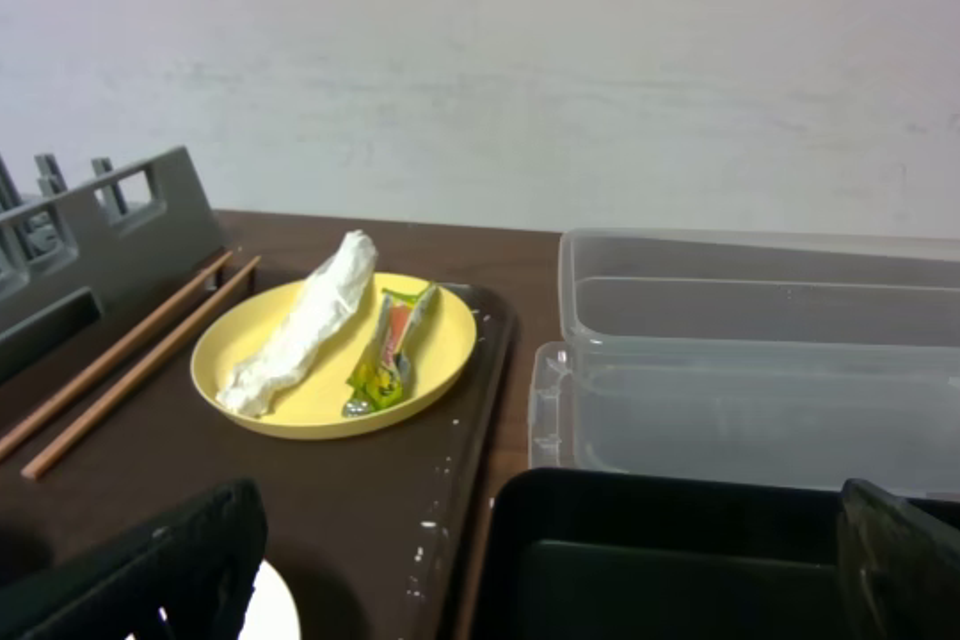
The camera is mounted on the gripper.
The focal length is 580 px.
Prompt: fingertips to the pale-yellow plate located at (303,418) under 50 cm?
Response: yes

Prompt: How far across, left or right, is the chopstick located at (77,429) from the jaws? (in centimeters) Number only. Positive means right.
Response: -26.8

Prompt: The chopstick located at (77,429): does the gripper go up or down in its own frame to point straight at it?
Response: down

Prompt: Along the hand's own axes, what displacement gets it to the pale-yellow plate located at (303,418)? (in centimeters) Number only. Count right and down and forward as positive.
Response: [-14.6, 13.0, 21.9]

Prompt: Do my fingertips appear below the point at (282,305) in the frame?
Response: yes

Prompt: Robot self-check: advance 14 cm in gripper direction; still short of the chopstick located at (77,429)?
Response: yes

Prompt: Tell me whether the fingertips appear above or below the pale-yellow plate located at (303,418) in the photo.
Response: below

